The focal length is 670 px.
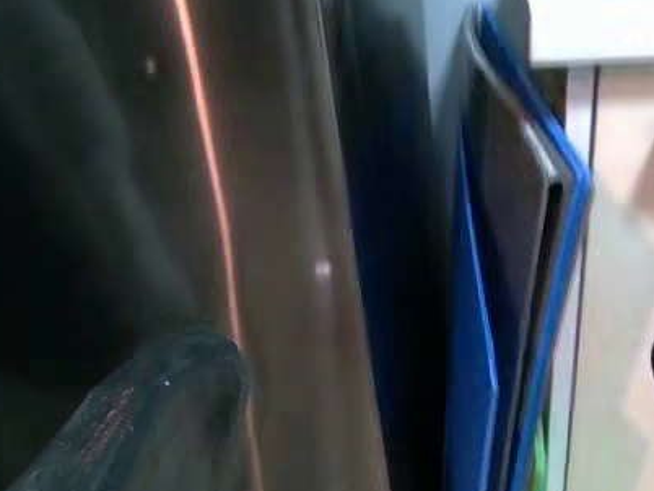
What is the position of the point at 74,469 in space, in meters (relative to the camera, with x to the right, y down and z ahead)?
(-0.024, 0.022, 0.066)

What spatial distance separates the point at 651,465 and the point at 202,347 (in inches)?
23.22

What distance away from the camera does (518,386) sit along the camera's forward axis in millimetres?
421

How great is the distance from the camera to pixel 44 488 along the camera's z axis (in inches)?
2.53

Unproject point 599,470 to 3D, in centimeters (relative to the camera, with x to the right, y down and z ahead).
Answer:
(24.8, 20.6, 57.5)

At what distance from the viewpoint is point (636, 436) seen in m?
0.54

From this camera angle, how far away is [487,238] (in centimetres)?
52.3

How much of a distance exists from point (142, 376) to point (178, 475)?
1.2cm

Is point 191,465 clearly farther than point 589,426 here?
No

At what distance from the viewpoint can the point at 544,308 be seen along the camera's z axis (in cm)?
39.1

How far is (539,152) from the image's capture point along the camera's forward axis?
0.40 metres

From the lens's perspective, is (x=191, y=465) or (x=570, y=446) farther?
(x=570, y=446)

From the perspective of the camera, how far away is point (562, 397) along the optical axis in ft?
1.76

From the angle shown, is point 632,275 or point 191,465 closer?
point 191,465

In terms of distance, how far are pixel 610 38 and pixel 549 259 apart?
140mm

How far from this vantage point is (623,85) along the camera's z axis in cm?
40.4

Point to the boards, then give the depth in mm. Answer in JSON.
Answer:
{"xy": [516, 381], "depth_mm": 421}

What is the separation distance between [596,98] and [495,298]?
0.16 m
